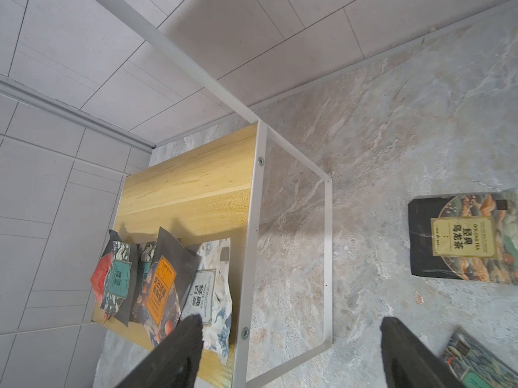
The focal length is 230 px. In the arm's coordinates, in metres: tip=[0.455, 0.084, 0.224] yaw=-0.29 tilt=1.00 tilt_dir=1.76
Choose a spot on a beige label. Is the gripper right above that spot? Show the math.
Beige label: pixel (463, 235)
Going straight down, the gripper lands at: (402, 306)
Offset right in the image ≈ 0.070 m
Offset up in the image ≈ 0.064 m
Image right, in the arm's axes = (cos(yaw), sin(yaw)) = (cos(-0.29), sin(-0.29)) = (0.958, -0.286)
Image up, in the arm's axes = (-sin(yaw), cos(yaw)) = (0.286, 0.958)
Move = offset right × image right + offset up × image up = 0.070 × (0.958, -0.286) + 0.064 × (0.286, 0.958) = (0.085, 0.041) m
Goal = tip + move = (0.455, 0.084) + (0.085, 0.041) = (0.540, 0.125) m
Distance to move = √(0.085² + 0.041²) = 0.094 m
Lined up (within 0.02 m)? 0.094 ≥ 0.02, so no
